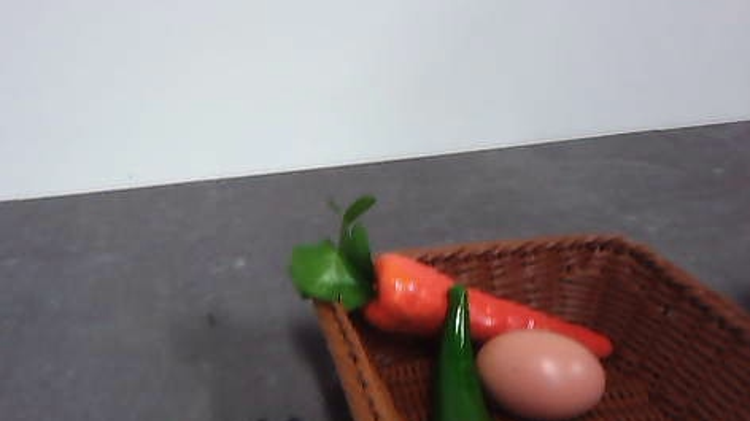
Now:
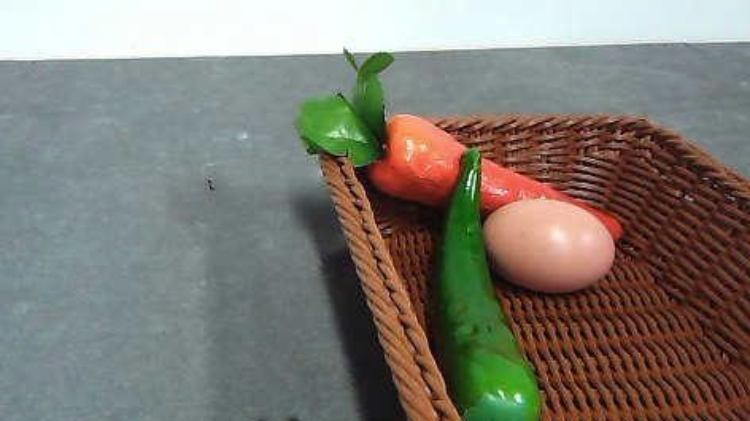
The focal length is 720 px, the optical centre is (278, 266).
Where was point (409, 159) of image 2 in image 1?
[398, 299]
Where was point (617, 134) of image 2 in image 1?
[596, 252]
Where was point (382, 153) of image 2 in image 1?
[372, 293]
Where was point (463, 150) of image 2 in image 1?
[449, 284]
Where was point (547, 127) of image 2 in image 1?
[528, 251]
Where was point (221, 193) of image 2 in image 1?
[222, 328]
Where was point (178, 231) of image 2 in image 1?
[183, 373]
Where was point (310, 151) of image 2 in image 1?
[304, 297]
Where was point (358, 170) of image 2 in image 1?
[350, 314]
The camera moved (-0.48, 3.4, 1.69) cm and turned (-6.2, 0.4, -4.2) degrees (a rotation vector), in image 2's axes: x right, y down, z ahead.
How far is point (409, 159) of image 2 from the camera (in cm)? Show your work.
Same point in image 1: (398, 299)
Lens distortion: small
Corrected for the turn = (398, 299) rotated by (6.2, -0.4, 4.2) degrees = (393, 230)
Disparity in y = 230 - 159 = 71 px
Pixels from centre = 230 - 266 = -36 px
Depth = (focal length * move down - pixels from centre * move ahead) / disparity = (720 * 3.4 - (-36) * 1.69) / 71 = (2448 - (-60.84)) / 71 = 2508.84 / 71 = 35.3 cm
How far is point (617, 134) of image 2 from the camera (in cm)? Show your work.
Same point in image 1: (596, 252)
Lens distortion: small
Corrected for the turn = (596, 252) rotated by (6.2, -0.4, 4.2) degrees = (595, 197)
Disparity in y = 197 - 134 = 63 px
Pixels from centre = 197 - 266 = -69 px
Depth = (focal length * move down - pixels from centre * move ahead) / disparity = (720 * 3.4 - (-69) * 1.69) / 63 = (2448 - (-116.61)) / 63 = 2564.61 / 63 = 40.7 cm
